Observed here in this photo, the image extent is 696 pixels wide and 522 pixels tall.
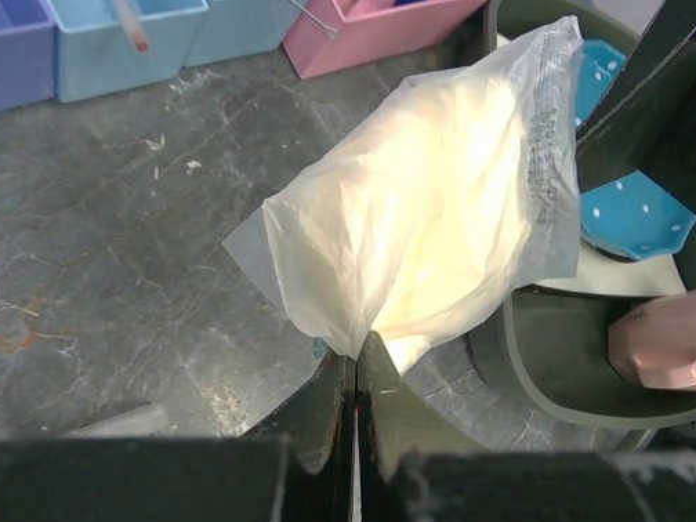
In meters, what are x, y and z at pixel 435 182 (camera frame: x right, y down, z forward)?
(0.022, -0.019, 0.135)

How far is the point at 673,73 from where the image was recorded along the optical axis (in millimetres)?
193

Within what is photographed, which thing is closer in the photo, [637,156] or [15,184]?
[637,156]

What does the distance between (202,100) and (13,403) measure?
0.20 metres

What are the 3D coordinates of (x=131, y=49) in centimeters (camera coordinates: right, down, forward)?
(-11.2, -11.0, 28.5)

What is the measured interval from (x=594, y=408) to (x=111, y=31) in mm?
389

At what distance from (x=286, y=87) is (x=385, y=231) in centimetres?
28.9

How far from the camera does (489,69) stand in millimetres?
146

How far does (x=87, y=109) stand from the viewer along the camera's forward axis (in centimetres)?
31.5

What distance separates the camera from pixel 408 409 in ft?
0.30

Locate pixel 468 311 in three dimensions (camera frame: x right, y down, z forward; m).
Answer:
(0.035, 0.015, 0.156)

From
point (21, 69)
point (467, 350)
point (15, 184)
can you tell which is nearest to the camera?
point (21, 69)

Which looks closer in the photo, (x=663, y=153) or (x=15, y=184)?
(x=663, y=153)

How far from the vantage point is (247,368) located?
12.73 inches

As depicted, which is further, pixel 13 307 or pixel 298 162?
pixel 298 162

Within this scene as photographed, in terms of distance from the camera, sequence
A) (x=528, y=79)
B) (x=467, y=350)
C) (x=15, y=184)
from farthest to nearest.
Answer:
(x=467, y=350) → (x=15, y=184) → (x=528, y=79)

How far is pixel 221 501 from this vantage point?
0.03m

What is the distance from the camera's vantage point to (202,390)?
0.31m

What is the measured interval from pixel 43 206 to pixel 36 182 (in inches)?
0.53

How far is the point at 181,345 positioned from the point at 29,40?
0.17 meters

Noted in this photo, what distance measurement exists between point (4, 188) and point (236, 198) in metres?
0.12

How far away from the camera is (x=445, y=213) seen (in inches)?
5.51

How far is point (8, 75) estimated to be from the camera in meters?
0.26
